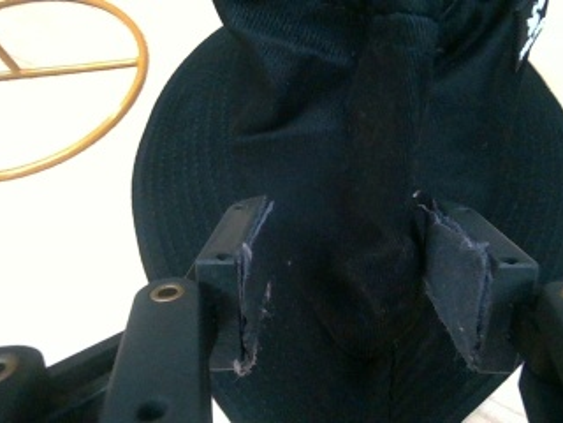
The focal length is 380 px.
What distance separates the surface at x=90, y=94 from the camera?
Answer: 249 mm.
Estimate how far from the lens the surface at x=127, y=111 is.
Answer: 240 mm.
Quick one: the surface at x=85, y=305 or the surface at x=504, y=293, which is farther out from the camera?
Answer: The surface at x=85, y=305.
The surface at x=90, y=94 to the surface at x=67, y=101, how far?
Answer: 14 mm.
